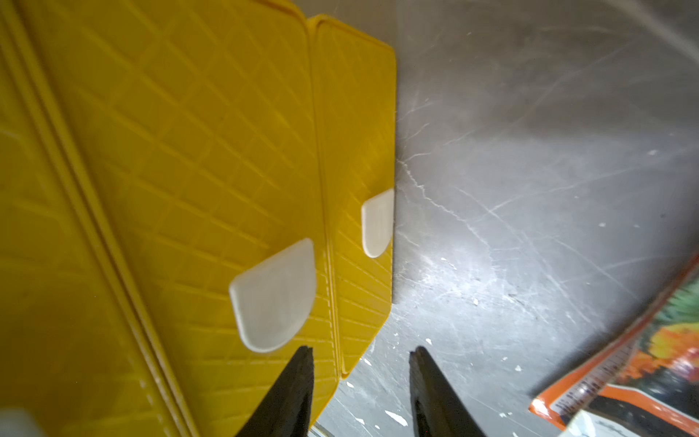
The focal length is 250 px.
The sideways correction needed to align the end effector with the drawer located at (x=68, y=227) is 6.1 centimeters left.
